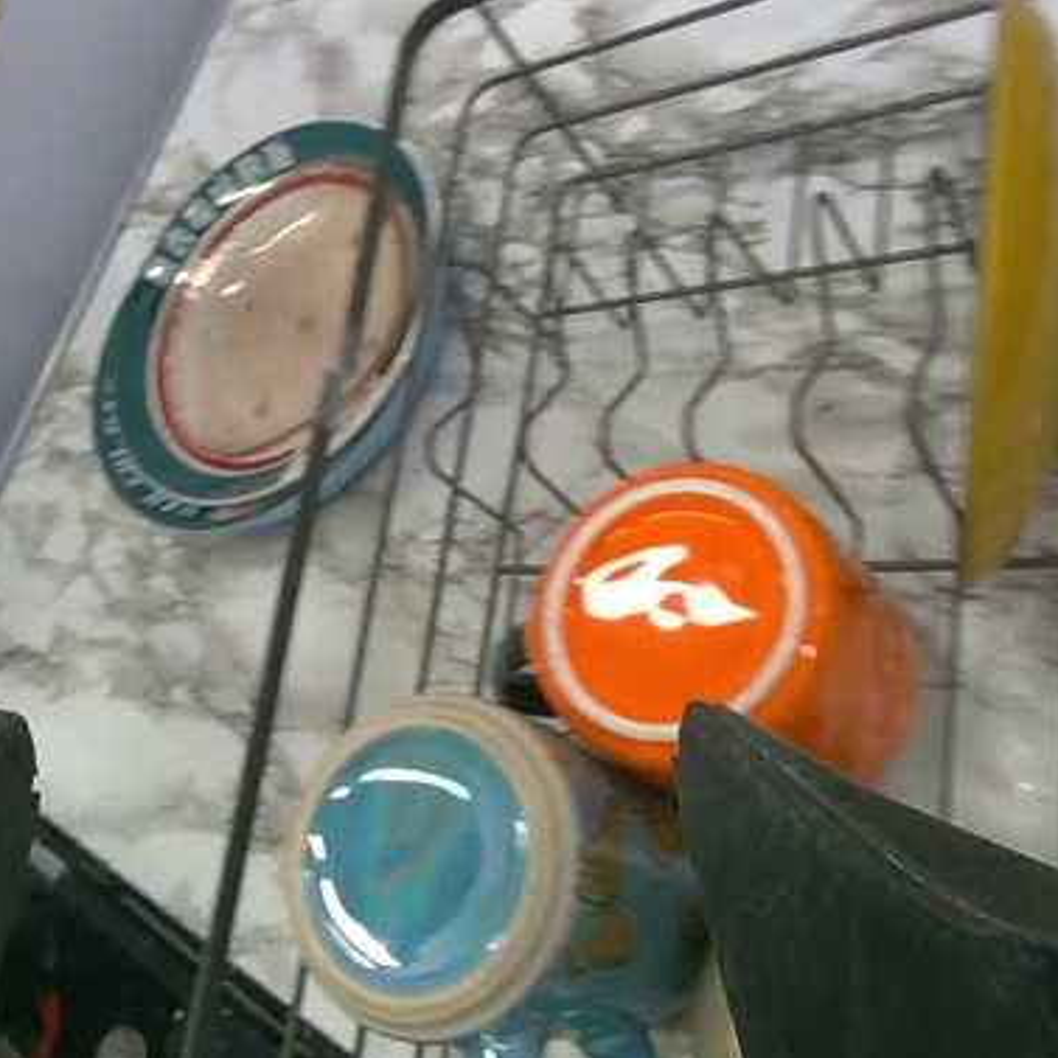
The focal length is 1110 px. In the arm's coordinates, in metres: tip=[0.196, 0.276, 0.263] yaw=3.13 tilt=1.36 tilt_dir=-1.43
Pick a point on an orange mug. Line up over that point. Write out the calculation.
Orange mug: at (700, 587)
Going straight down, the gripper lands at: (854, 928)
Gap right in the picture ≈ 0.004 m
Gap up in the picture ≈ 0.071 m
Picture right, in the arm's axes = (cos(yaw), sin(yaw)) = (cos(3.13), sin(3.13)) = (-1.000, 0.012)
Picture up, in the arm's axes = (-sin(yaw), cos(yaw)) = (-0.012, -1.000)
Move = gap right · picture right + gap up · picture up = 0.004 · (-1.000, 0.012) + 0.071 · (-0.012, -1.000) = (-0.005, -0.071) m
Goal = tip + move = (0.196, 0.276) + (-0.005, -0.071) = (0.191, 0.205) m
Distance to move = √((-0.005)² + (-0.071)²) = 0.071 m
Lined up before the move (within 0.02 m)? 0.071 ≥ 0.02, so no
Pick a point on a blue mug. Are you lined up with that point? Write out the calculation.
Blue mug: at (486, 888)
Going straight down, the gripper lands at: (854, 928)
Gap right in the picture ≈ -0.045 m
Gap up in the picture ≈ -0.002 m
Picture right, in the arm's axes = (cos(yaw), sin(yaw)) = (cos(3.13), sin(3.13)) = (-1.000, 0.012)
Picture up, in the arm's axes = (-sin(yaw), cos(yaw)) = (-0.012, -1.000)
Move = gap right · picture right + gap up · picture up = -0.045 · (-1.000, 0.012) + (-0.002) · (-0.012, -1.000) = (0.045, 0.001) m
Goal = tip + move = (0.196, 0.276) + (0.045, 0.001) = (0.241, 0.277) m
Distance to move = √(0.045² + 0.001²) = 0.045 m
Lined up (within 0.02 m)? 0.045 ≥ 0.02, so no
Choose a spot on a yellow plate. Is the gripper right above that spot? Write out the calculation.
Yellow plate: at (1036, 166)
Going straight down, the gripper lands at: (854, 928)
Gap right in the picture ≈ 0.099 m
Gap up in the picture ≈ 0.130 m
Picture right, in the arm's axes = (cos(yaw), sin(yaw)) = (cos(3.13), sin(3.13)) = (-1.000, 0.012)
Picture up, in the arm's axes = (-sin(yaw), cos(yaw)) = (-0.012, -1.000)
Move = gap right · picture right + gap up · picture up = 0.099 · (-1.000, 0.012) + 0.130 · (-0.012, -1.000) = (-0.101, -0.129) m
Goal = tip + move = (0.196, 0.276) + (-0.101, -0.129) = (0.095, 0.147) m
Distance to move = √((-0.101)² + (-0.129)²) = 0.164 m
Lined up (within 0.02 m)? 0.164 ≥ 0.02, so no
